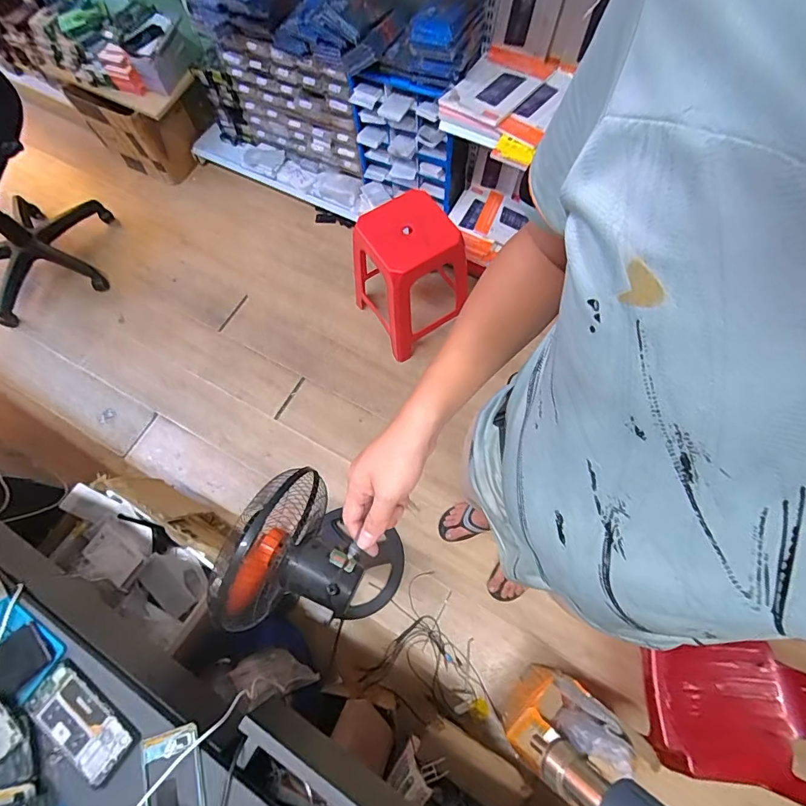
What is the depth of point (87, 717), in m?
0.58
